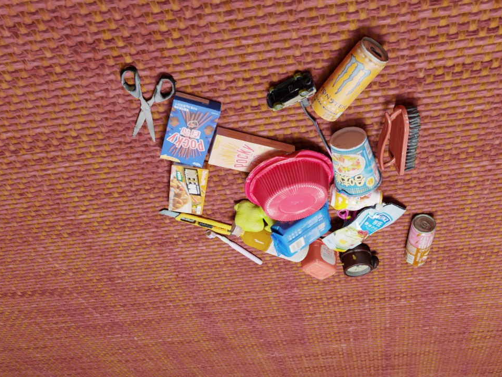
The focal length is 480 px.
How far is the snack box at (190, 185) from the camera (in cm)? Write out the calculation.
Endpoints: (190, 166), (183, 212)
Real size ≈ 10.0 cm
Size in pixels = √((190 - 183)² + (212 - 166)²) = 47 px
Depth = focal length · real size / size in pixels = 480 · 10.0 / 47 = 102.1 cm
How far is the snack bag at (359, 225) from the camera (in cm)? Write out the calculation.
Endpoints: (328, 248), (396, 204)
Real size ≈ 18.7 cm
Size in pixels = √((396 - 328)² + (248 - 204)²) = 81 px
Depth = focal length · real size / size in pixels = 480 · 18.7 / 81 = 110.8 cm
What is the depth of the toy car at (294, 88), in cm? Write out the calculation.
Endpoints: (266, 98), (314, 82)
Real size ≈ 8.7 cm
Size in pixels = √((314 - 266)² + (98 - 82)²) = 51 px
Depth = focal length · real size / size in pixels = 480 · 8.7 / 51 = 81.9 cm
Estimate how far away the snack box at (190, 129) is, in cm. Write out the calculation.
Endpoints: (199, 97), (182, 163)
Real size ≈ 12.9 cm
Size in pixels = √((199 - 182)² + (163 - 97)²) = 68 px
Depth = focal length · real size / size in pixels = 480 · 12.9 / 68 = 91.1 cm
